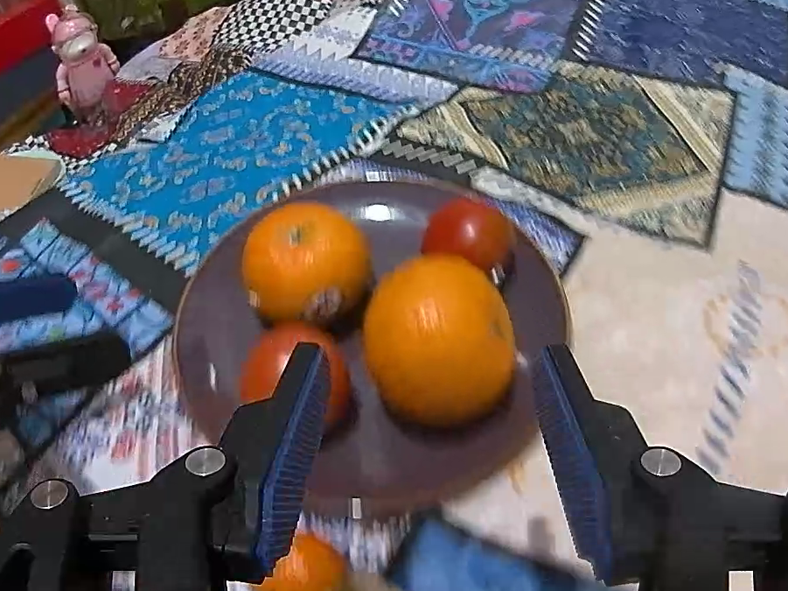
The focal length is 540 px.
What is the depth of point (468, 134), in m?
0.405
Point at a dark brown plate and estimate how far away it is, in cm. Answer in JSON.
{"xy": [378, 467], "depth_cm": 21.3}
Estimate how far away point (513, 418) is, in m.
0.222
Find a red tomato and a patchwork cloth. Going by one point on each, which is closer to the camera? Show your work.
Red tomato: at (470, 230), depth ≈ 25.6 cm
Patchwork cloth: at (625, 148), depth ≈ 39.5 cm
Compare the depths: 25.6 < 39.5
Closer: red tomato
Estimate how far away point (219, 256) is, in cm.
28.3
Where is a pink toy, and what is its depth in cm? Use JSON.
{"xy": [86, 73], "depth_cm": 84.6}
